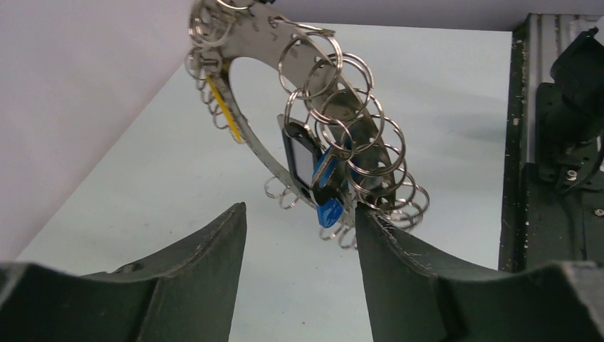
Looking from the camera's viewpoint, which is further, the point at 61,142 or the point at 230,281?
the point at 61,142

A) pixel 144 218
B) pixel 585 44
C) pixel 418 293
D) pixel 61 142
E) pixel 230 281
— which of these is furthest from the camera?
pixel 61 142

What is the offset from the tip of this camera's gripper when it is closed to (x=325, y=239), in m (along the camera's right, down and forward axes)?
(0.032, 0.076, 0.281)

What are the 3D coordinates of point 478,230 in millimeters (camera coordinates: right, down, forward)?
(229, 78, 401)

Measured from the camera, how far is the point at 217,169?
538 mm

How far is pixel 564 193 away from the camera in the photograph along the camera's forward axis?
39.6cm

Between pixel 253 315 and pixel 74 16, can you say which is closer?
pixel 253 315

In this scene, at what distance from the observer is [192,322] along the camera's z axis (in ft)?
0.252

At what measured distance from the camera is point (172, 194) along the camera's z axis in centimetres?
52.6

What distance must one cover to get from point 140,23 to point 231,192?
43.0cm

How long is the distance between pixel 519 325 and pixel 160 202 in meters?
0.552

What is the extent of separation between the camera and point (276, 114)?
590 mm

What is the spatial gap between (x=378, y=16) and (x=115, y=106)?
617 millimetres

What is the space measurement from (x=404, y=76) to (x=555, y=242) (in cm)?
36.1

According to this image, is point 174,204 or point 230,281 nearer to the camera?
point 230,281

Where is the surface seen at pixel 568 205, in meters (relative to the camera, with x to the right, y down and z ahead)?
(0.340, 0.044, 0.390)

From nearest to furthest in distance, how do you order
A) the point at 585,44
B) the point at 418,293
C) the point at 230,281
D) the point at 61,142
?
the point at 418,293 → the point at 230,281 → the point at 585,44 → the point at 61,142

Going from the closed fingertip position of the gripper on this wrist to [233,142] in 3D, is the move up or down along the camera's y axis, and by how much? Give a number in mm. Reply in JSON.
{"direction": "up", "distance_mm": 73}

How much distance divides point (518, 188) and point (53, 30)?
0.760 meters

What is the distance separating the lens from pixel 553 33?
571mm

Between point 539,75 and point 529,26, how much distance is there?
0.146 m

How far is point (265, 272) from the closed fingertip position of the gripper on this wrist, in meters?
0.299

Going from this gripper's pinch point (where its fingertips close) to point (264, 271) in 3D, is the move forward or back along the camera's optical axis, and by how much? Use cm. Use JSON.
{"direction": "forward", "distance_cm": 27.1}

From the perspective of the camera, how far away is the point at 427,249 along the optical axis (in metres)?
0.090

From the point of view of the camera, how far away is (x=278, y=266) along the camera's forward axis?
42.1cm

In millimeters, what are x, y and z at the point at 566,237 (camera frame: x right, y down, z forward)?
(320, 81, 370)

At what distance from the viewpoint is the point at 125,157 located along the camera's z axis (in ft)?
1.964
